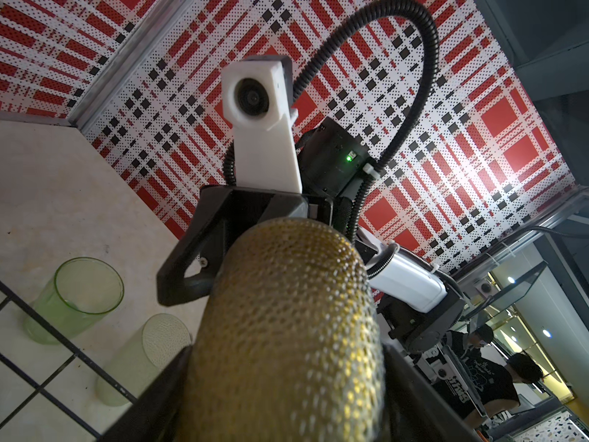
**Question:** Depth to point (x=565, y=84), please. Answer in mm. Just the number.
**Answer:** 2119

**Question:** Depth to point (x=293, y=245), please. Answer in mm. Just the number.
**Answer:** 85

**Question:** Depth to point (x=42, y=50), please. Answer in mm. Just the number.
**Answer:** 483

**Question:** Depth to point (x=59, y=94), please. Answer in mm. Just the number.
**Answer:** 575

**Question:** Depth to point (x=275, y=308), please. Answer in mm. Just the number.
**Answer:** 68

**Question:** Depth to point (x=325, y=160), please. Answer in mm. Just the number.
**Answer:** 232

